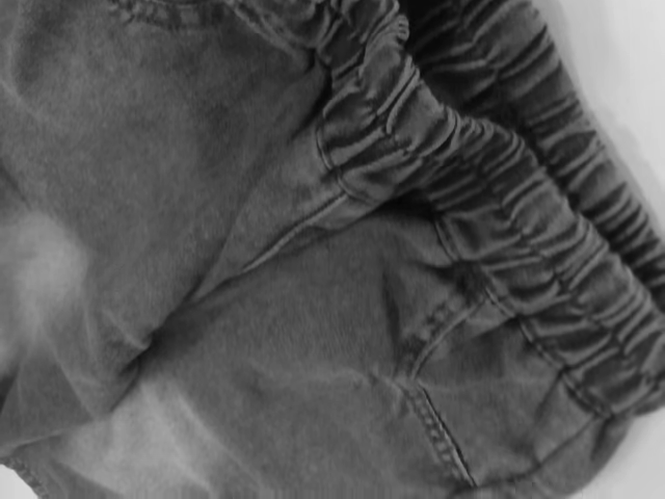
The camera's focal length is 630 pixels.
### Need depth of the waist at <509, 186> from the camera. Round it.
Roughly 20 cm.

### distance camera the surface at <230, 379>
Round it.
Roughly 32 cm.

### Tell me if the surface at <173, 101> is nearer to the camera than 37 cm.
Yes.

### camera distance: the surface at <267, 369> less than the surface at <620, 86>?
No.

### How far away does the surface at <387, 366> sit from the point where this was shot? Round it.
Roughly 26 cm.

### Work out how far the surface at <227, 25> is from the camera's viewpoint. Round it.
Roughly 23 cm.

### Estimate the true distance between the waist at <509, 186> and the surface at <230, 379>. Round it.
Roughly 18 cm.

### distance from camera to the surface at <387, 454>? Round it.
Roughly 29 cm.

